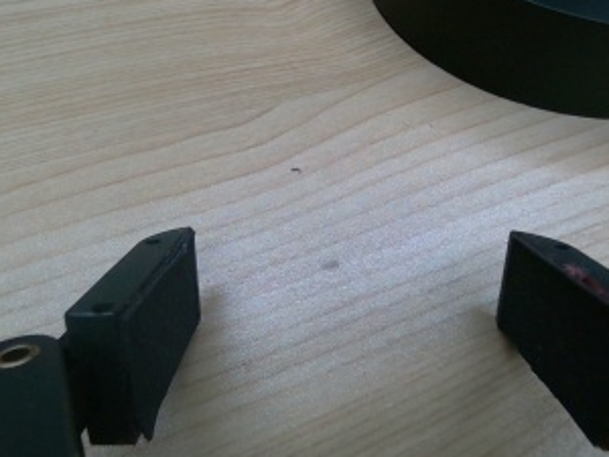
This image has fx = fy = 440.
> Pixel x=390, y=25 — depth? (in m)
Approx. 0.160m.
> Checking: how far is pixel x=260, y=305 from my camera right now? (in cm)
Approx. 11.1cm.
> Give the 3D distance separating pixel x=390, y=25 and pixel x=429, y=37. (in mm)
Approx. 20mm.
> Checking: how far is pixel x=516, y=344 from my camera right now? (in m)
Approx. 0.091m.
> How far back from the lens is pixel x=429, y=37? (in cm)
Approx. 14.6cm.
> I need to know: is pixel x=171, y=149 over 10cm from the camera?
Yes.
